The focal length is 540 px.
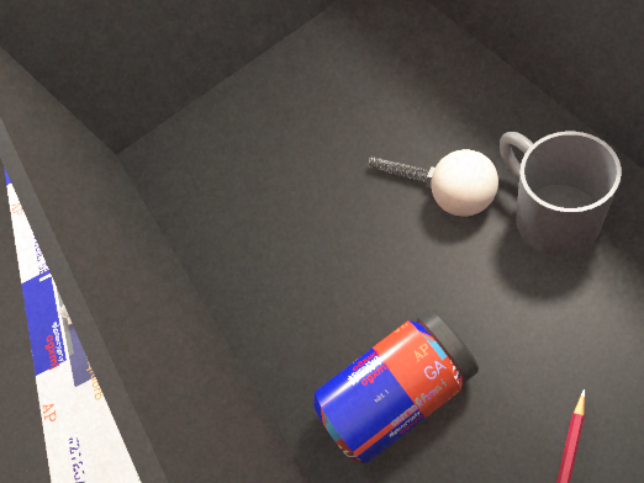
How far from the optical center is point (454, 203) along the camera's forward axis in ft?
1.465

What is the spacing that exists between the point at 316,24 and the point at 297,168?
0.645 feet

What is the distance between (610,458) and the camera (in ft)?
1.203

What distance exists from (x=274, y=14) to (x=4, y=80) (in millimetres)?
292

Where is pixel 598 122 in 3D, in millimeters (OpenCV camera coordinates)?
(245, -105, 468)

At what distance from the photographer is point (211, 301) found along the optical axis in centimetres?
51.5

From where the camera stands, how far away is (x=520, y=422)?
39.4 cm

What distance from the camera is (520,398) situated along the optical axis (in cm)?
40.1

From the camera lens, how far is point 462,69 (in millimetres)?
553

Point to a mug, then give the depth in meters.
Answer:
(564, 184), 0.462 meters

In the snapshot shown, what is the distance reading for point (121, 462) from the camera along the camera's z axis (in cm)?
47.3

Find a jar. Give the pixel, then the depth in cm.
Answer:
(394,386), 37.0 cm

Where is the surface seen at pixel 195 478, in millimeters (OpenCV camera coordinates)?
(-58, 109, 251)

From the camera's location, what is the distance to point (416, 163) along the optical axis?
1.704 feet
